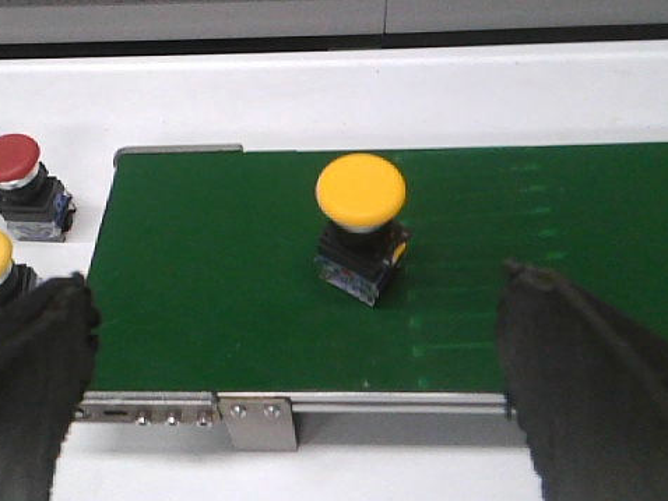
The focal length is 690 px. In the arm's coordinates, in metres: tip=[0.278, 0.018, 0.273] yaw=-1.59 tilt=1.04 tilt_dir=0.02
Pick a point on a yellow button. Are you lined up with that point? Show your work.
Yellow button: at (362, 189)
Where the gripper would land if it went straight down: below the image
Gap right in the image ≈ 0.027 m
Gap up in the image ≈ 0.137 m
Image right, in the arm's axes = (cos(yaw), sin(yaw)) = (cos(-1.59), sin(-1.59)) = (-0.019, -1.000)
Image up, in the arm's axes = (-sin(yaw), cos(yaw)) = (1.000, -0.019)
Move = gap right × image right + gap up × image up = 0.027 × (-0.019, -1.000) + 0.137 × (1.000, -0.019) = (0.136, -0.030) m
New position = tip + move = (0.278, 0.018) + (0.136, -0.030) = (0.414, -0.012) m
Length of the move = √(0.136² + (-0.030)²) = 0.139 m
Lined up (within 0.02 m)? 0.139 ≥ 0.02, so no
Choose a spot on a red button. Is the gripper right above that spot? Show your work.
Red button: at (7, 158)
Where the gripper would land if it went straight down: below the image
Gap right in the image ≈ -0.174 m
Gap up in the image ≈ 0.210 m
Image right, in the arm's axes = (cos(yaw), sin(yaw)) = (cos(-1.59), sin(-1.59)) = (-0.019, -1.000)
Image up, in the arm's axes = (-sin(yaw), cos(yaw)) = (1.000, -0.019)
Move = gap right × image right + gap up × image up = -0.174 × (-0.019, -1.000) + 0.210 × (1.000, -0.019) = (0.213, 0.170) m
New position = tip + move = (0.278, 0.018) + (0.213, 0.170) = (0.491, 0.188) m
Length of the move = √(0.213² + 0.170²) = 0.273 m
Lined up (within 0.02 m)? 0.273 ≥ 0.02, so no
